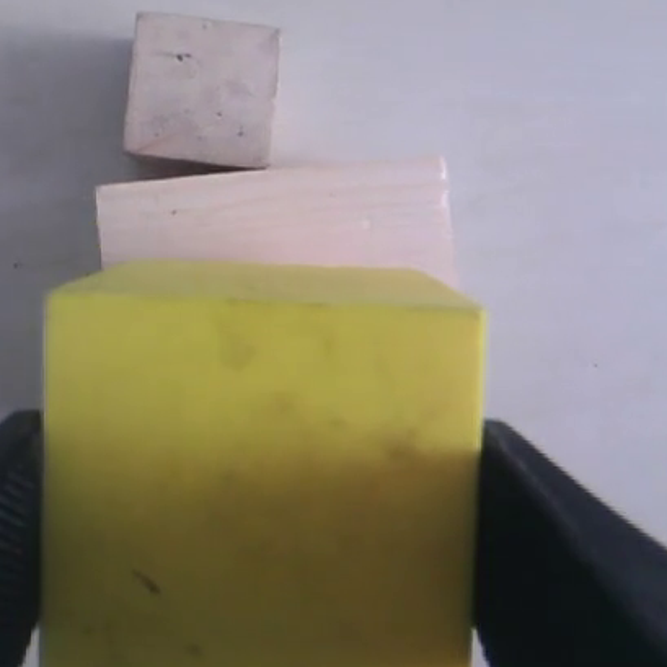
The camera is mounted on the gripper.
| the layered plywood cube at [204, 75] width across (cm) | 3.8 |
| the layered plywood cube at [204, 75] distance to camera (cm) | 21.5 |
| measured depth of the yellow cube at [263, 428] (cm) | 10.9 |
